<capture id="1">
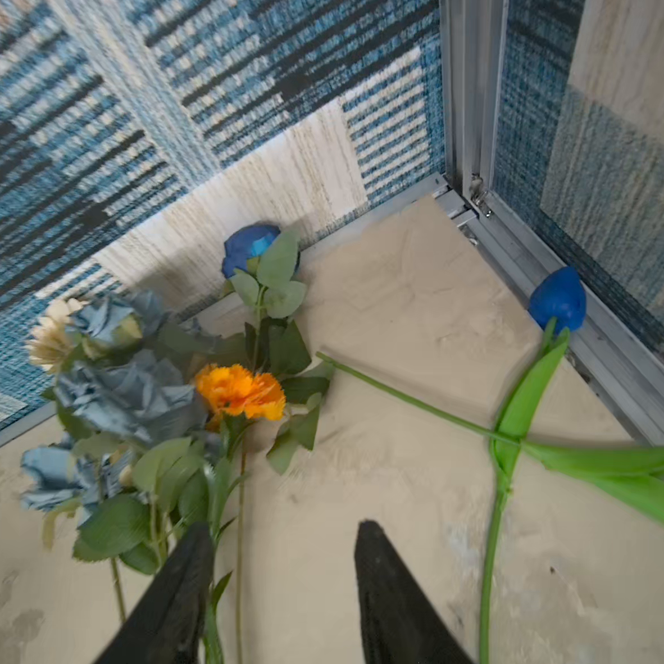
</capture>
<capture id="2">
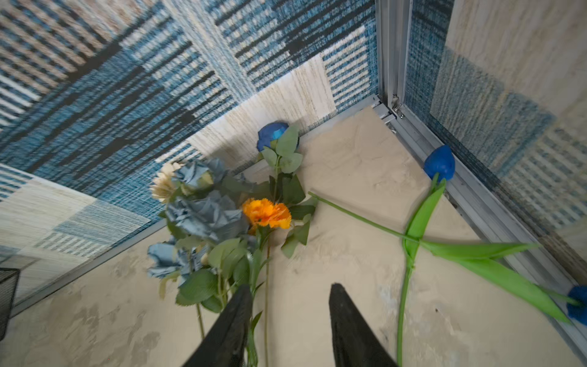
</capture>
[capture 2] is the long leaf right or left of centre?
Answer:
right
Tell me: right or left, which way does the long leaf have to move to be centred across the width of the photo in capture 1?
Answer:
left
